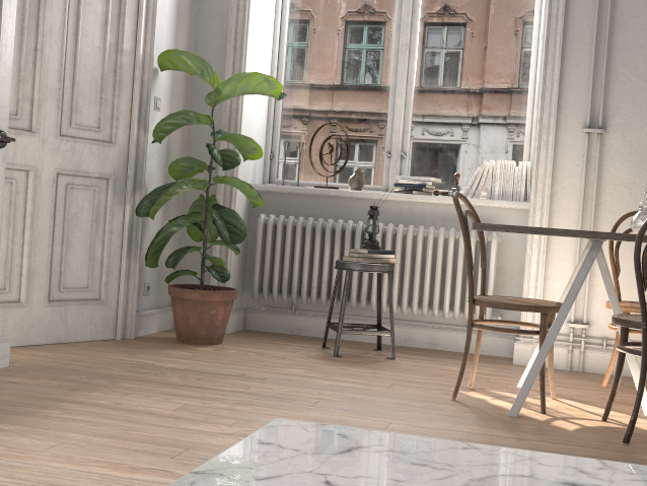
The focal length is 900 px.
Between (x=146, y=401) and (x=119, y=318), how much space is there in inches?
62.9

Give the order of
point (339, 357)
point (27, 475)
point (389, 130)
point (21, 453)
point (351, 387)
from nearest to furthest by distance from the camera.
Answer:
point (27, 475) < point (21, 453) < point (351, 387) < point (339, 357) < point (389, 130)

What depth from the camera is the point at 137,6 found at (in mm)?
4957

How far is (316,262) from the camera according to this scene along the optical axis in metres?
5.55

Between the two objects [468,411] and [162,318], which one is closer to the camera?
[468,411]

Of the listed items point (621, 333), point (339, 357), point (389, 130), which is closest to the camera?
point (621, 333)

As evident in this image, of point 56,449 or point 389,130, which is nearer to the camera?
point 56,449

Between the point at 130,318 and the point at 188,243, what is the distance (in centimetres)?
76

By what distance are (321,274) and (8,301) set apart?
1977 millimetres

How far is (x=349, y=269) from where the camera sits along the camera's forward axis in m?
4.98

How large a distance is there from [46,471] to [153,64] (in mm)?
3145

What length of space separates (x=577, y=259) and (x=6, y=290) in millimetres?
3036

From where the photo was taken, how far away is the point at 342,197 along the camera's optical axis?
5.69m

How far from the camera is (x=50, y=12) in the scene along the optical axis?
4.54 m

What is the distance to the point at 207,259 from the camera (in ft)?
16.9

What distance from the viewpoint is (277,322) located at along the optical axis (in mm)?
5786

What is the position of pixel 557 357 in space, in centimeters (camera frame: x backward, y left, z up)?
(-506, -133, -65)

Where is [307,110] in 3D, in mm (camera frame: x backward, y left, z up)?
(-5989, 104, 884)

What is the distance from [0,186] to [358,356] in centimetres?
211

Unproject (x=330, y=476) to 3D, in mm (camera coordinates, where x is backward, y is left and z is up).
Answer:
(-1240, -9, -321)

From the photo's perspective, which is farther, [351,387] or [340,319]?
[340,319]

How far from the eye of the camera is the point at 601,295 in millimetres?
5014

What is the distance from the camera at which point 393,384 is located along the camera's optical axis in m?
4.22
